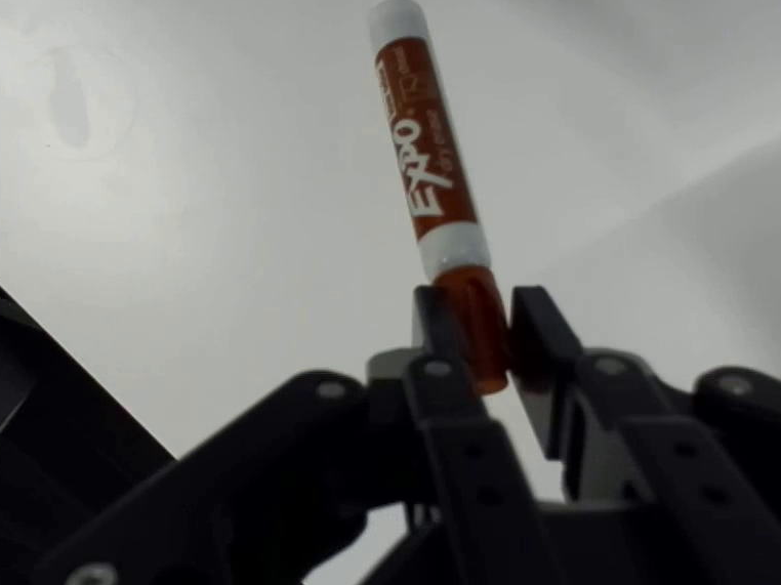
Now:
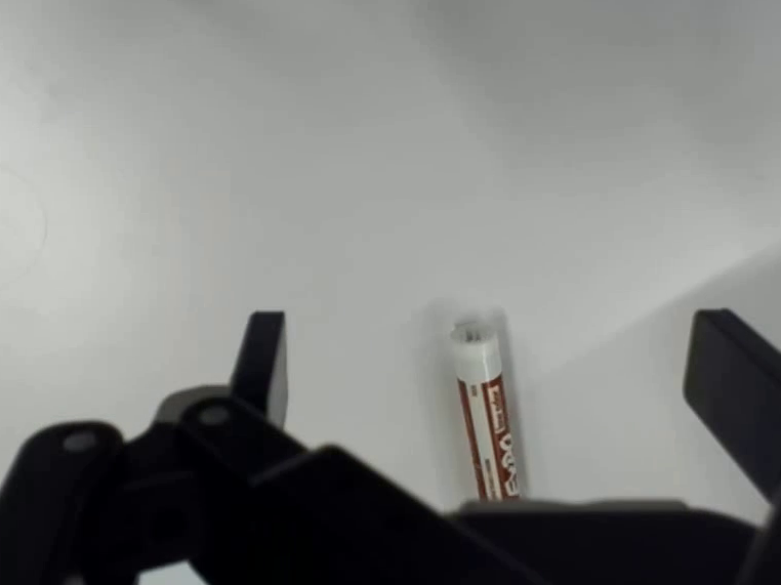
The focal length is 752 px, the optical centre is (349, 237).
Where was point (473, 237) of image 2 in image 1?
[515, 116]
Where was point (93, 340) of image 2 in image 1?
[176, 206]
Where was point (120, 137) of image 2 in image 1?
[201, 20]
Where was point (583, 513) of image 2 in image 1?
on the gripper
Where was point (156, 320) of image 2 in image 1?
[231, 189]
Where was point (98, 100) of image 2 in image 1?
out of view
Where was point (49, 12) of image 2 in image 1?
out of view
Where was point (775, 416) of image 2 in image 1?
on the gripper
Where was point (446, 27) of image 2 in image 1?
out of view
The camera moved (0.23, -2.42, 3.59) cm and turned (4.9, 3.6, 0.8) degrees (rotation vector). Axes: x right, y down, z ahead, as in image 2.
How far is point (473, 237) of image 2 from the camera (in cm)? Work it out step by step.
Match in image 1: (515, 116)
Lens distortion: small
With the camera's turn undone = (515, 116) rotated by (-4.9, -3.6, -0.8) degrees = (463, 180)
Parallax in y = 180 − 237 = -57 px
Pixels from centre = 180 − 237 = -57 px
Depth = (focal length × move down − pixels from centre × move ahead) ÷ parallax = (752 × (-2.42) − (-57) × 3.59) ÷ (-57) = (-1819.84 − (-204.63)) ÷ (-57) = -1615.21 ÷ (-57) = 28.3 cm
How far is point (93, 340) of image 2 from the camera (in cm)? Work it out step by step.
Match in image 1: (176, 206)
Lens distortion: small
With the camera's turn undone = (176, 206) rotated by (-4.9, -3.6, -0.8) degrees = (125, 273)
Parallax in y = 273 − 340 = -67 px
Pixels from centre = 273 − 237 = 36 px
Depth = (focal length × move down − pixels from centre × move ahead) ÷ parallax = (752 × (-2.42) − 36 × 3.59) ÷ (-67) = (-1819.84 − 129.24) ÷ (-67) = -1949.08 ÷ (-67) = 29.1 cm
